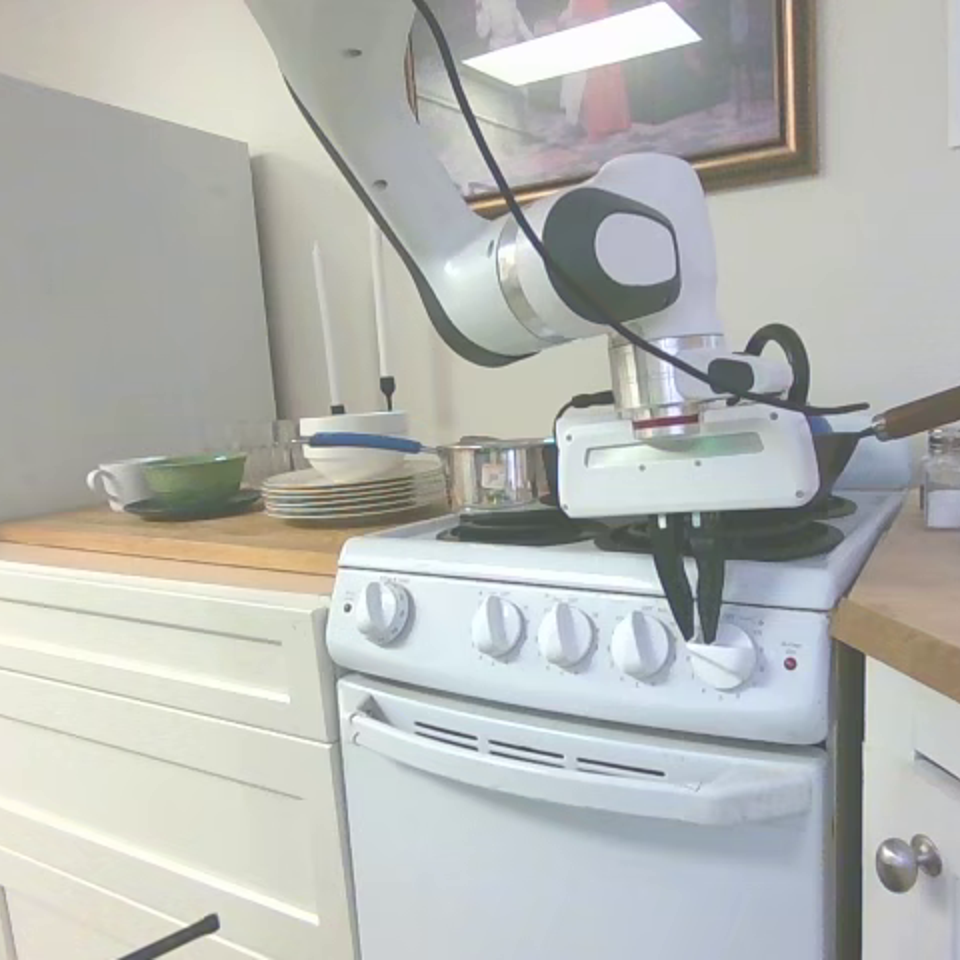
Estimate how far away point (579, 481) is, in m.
0.618
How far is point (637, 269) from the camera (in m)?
0.489
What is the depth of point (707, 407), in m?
0.549
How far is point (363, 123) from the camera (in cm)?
48.3
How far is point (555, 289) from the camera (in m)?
0.475
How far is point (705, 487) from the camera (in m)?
0.566
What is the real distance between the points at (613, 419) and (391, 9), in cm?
29.8
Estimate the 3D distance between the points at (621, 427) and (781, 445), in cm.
12.3
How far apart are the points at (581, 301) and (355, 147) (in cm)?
17.3
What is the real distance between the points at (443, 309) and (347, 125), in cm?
12.9
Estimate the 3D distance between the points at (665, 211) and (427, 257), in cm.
16.5
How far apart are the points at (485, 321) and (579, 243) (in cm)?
9.6
